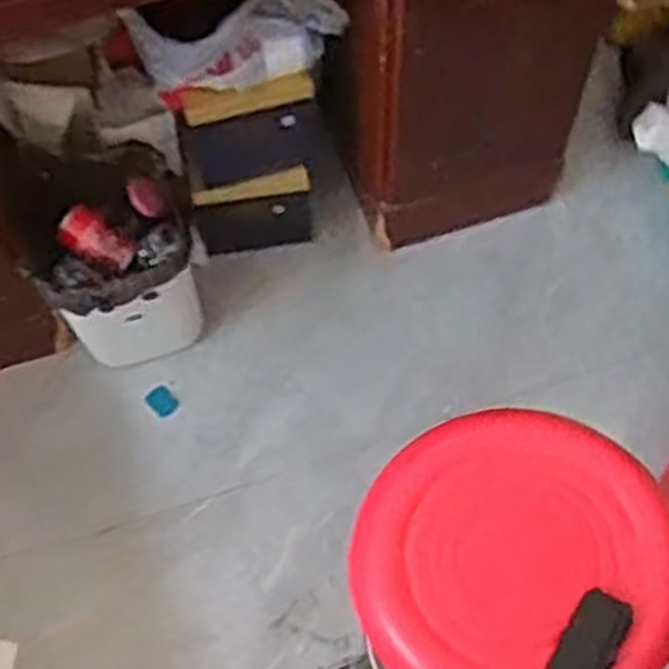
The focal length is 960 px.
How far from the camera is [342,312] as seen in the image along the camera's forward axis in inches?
58.57

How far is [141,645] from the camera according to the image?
1.33 meters

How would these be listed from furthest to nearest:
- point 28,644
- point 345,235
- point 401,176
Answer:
point 345,235 > point 401,176 > point 28,644

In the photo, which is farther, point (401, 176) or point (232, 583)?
point (401, 176)

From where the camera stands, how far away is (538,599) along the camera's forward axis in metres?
0.84

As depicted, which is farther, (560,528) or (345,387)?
(345,387)

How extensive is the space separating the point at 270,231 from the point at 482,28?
432 millimetres

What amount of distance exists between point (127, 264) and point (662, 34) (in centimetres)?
101.5

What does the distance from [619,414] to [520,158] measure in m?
0.43

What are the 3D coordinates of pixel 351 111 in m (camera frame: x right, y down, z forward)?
(0.027, -0.324, 1.507)

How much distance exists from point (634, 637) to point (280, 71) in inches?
33.50

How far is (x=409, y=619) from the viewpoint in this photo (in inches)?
33.58

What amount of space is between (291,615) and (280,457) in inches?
9.31

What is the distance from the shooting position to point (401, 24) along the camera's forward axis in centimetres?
120.6

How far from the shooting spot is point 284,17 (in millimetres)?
1284

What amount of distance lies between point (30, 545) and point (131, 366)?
0.32m

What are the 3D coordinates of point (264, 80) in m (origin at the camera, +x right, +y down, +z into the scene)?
(-0.088, -0.320, 1.321)

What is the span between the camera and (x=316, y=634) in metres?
1.32

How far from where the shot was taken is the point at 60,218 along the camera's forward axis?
1399 millimetres

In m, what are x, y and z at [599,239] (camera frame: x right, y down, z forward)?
(0.440, -0.152, 1.616)

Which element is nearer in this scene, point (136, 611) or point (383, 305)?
point (136, 611)

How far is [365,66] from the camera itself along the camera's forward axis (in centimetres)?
136.2

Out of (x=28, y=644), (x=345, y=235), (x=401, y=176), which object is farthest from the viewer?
(x=345, y=235)
